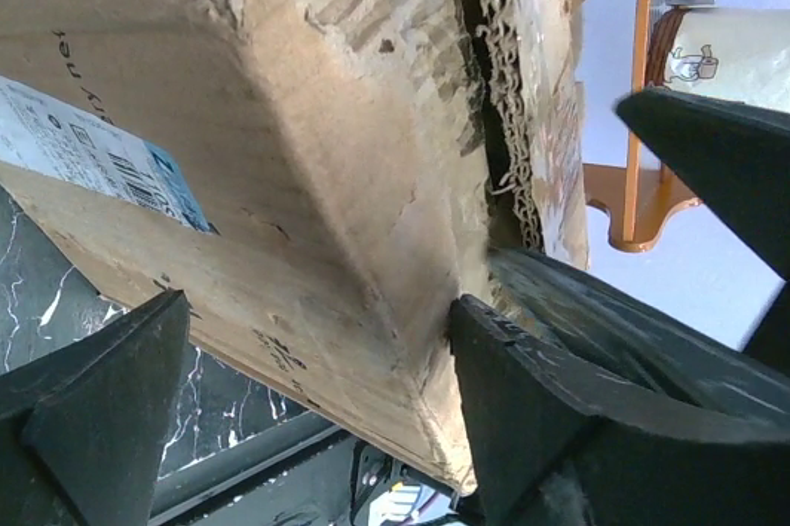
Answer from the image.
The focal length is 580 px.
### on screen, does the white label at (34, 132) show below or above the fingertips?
above

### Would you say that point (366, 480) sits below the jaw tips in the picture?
yes

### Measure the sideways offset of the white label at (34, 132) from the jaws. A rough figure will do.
left by 8 cm

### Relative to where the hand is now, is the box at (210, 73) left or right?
left

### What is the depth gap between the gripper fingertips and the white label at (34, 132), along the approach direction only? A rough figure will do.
about 5 cm

